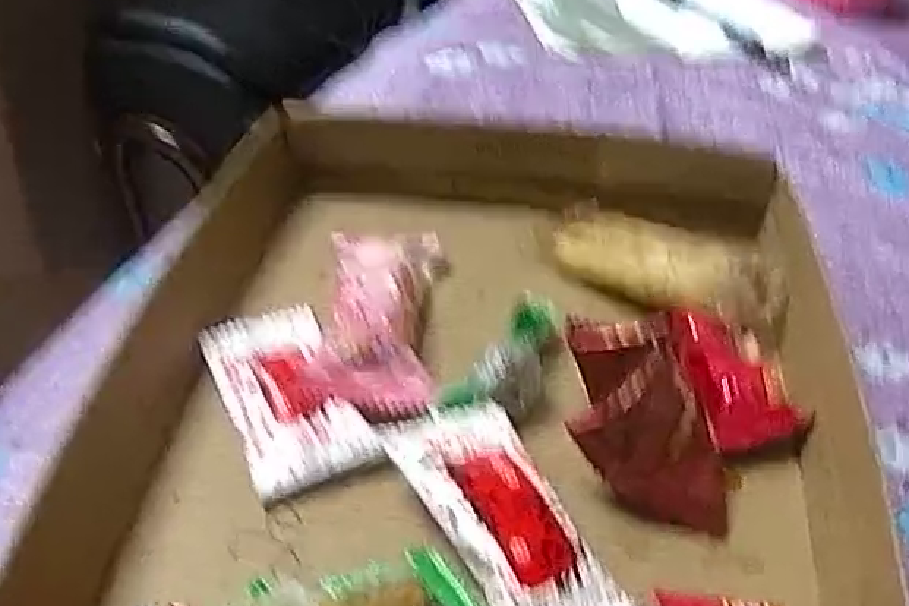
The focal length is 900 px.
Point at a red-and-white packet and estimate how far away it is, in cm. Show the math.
Pixel: (552, 599)
Endpoints: (463, 558), (558, 502)
Apparent size = √((558 - 463)² + (558 - 502)²) = 110 px
Actual size ≈ 2.8 cm
Depth = focal length × actual size / apparent size = 900 × 2.8 / 110 = 22.9 cm
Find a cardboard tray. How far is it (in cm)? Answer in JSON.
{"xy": [145, 514], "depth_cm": 24.5}
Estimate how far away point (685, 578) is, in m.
0.234
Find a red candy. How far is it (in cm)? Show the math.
Pixel: (502, 494)
Endpoints: (475, 452), (557, 580)
Apparent size = √((557 - 475)² + (580 - 452)²) = 152 px
Actual size ≈ 3.9 cm
Depth = focal length × actual size / apparent size = 900 × 3.9 / 152 = 23.1 cm
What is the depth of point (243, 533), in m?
0.240
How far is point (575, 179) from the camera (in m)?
0.350
